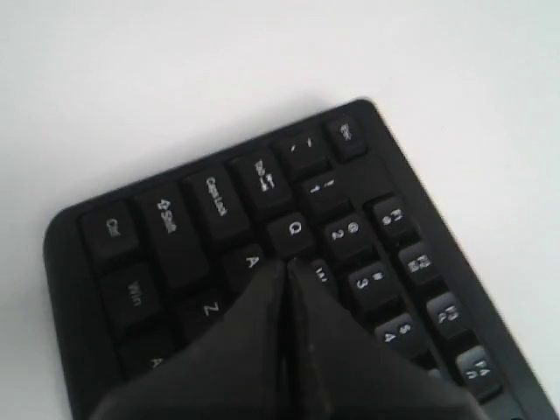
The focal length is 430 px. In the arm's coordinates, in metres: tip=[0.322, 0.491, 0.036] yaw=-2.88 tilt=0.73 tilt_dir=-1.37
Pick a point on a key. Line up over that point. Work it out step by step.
Key: at (252, 261)
Where the gripper would land: (273, 325)
Error right in the picture ~ -0.009 m
Error up in the picture ~ 0.020 m
Picture right, in the arm's axes = (cos(yaw), sin(yaw)) = (cos(-2.88), sin(-2.88)) = (-0.966, -0.259)
Picture up, in the arm's axes = (-sin(yaw), cos(yaw)) = (0.259, -0.966)
Move = error right * picture right + error up * picture up = -0.009 * (-0.966, -0.259) + 0.020 * (0.259, -0.966) = (0.014, -0.017) m
New position = tip + move = (0.322, 0.491) + (0.014, -0.017) = (0.336, 0.474) m
Length of the move = sqrt(0.014**2 + (-0.017)**2) = 0.022 m
Already lined up (within 0.02 m)? 0.022 >= 0.02, so no
